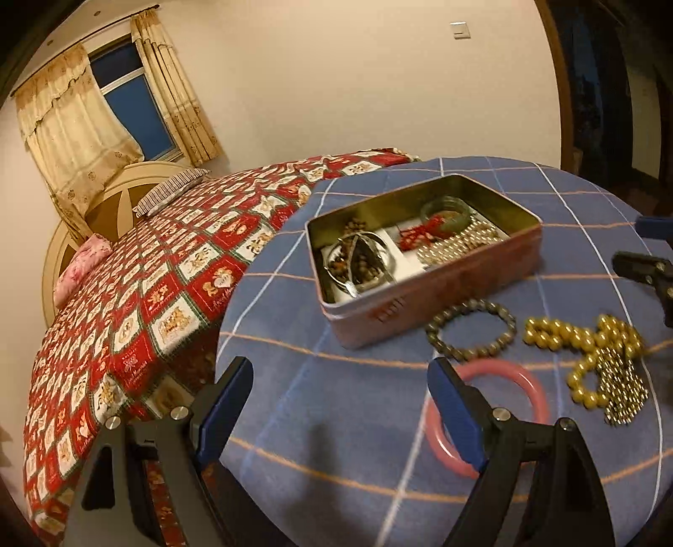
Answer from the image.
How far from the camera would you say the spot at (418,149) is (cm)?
134.2 centimetres, roughly.
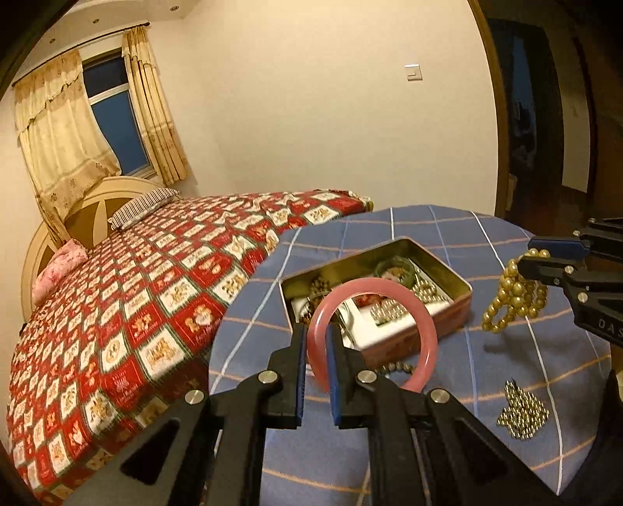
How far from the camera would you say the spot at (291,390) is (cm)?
7.2 centimetres, roughly.
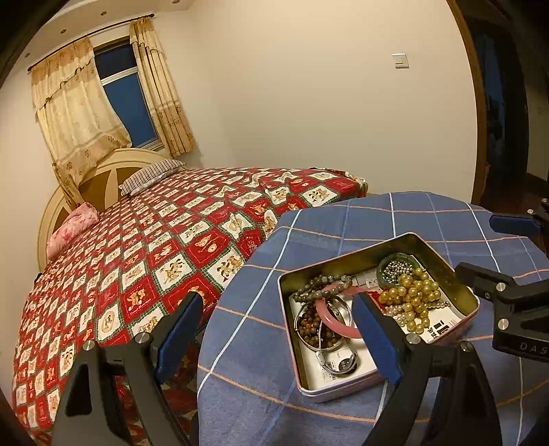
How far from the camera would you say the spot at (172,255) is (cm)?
43.4 centimetres, roughly.
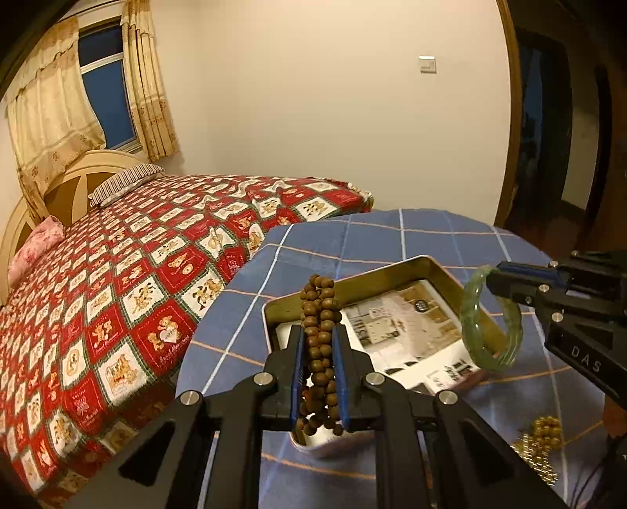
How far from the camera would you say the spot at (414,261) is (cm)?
26.7 centimetres, roughly.
